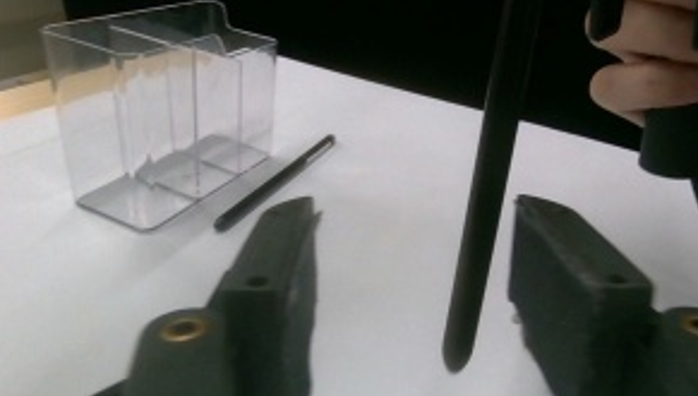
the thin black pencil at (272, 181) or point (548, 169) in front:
the thin black pencil at (272, 181)
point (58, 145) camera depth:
14.5 inches
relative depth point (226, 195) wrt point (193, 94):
1.9 inches
